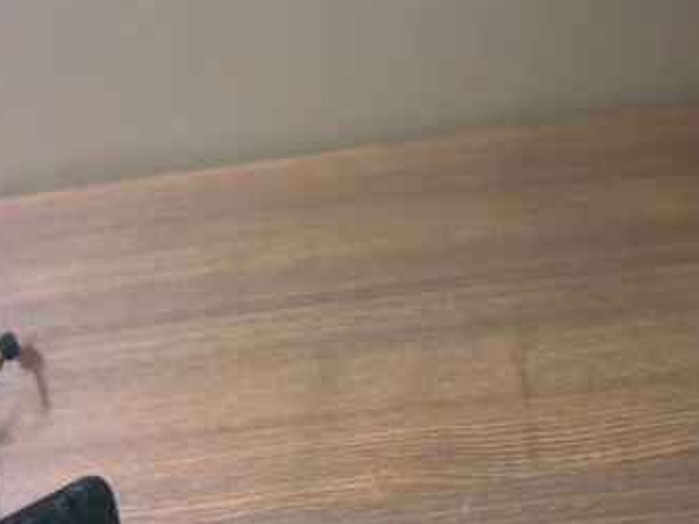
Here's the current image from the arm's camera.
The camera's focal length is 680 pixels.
What is the depth value of the spot at (508, 497), in centimetres?
It's about 29 cm away.
the spot at (213, 165) or the spot at (147, 385) nearer to camera
The spot at (147, 385) is closer.
Any idea how far the spot at (71, 332) is from the spot at (278, 34), in centimetres?
It comes to 29 cm.
How far away from the viewer does the spot at (585, 282) sit, in centimetres?
Somewhere near 40 cm.
Depth of the spot at (278, 34) from the viewer, in centimetres?
Its depth is about 59 cm.
Checking: how far is the spot at (687, 362) from my camera right now, in centimetres?
Depth: 33 cm.
For this image, determine the depth of the spot at (71, 332). Give it in centimetres.
The depth is 46 cm.
